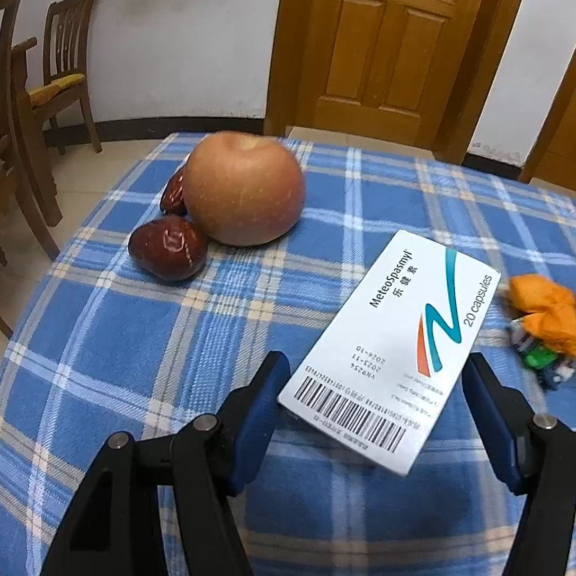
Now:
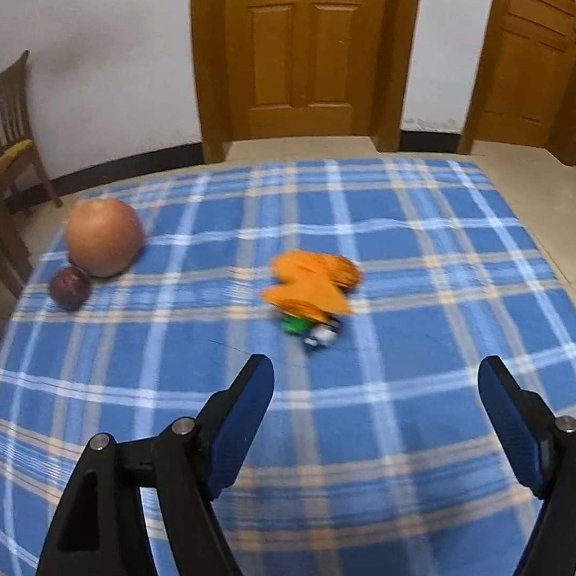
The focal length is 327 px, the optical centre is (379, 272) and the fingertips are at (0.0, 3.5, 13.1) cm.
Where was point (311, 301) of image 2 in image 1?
out of view
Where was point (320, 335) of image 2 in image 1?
[562, 371]
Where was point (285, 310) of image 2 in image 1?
[545, 343]
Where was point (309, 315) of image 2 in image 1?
[574, 351]
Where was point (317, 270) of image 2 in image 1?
[565, 302]
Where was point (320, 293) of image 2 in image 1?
out of view
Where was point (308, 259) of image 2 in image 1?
[554, 288]
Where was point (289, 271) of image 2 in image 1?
[541, 298]
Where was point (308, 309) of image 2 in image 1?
out of view
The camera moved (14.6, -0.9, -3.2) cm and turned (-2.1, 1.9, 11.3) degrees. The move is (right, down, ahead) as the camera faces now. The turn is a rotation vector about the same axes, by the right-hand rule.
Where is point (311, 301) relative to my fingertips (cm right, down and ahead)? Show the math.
In image 1: out of view, so can't triangulate
Depth by eye ≈ 18.9 cm
Right of the camera = (x - centre x) * depth / focal length = (311 - 379) * 18.9 / 327 = -3.9 cm
Down from the camera = (y - centre y) * depth / focal length = (301 - 272) * 18.9 / 327 = 1.7 cm
From the fingertips = (right, down, depth) - fingertips = (-3.9, 1.7, 18.9) - (0.0, 3.5, 13.1) = (-3.9, -1.8, 5.8) cm
Is that point where the fingertips would close? no
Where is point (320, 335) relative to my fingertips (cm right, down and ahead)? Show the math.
In image 1: (562, 371)
Lens distortion: too large to triangulate
Depth by eye ≈ 19.7 cm
Right of the camera = (x - centre x) * depth / focal length = (320 - 379) * 19.7 / 327 = -3.6 cm
Down from the camera = (y - centre y) * depth / focal length = (335 - 272) * 19.7 / 327 = 3.8 cm
From the fingertips = (right, down, depth) - fingertips = (-3.6, 3.8, 19.7) - (0.0, 3.5, 13.1) = (-3.6, 0.3, 6.6) cm
Is that point where the fingertips would close? no
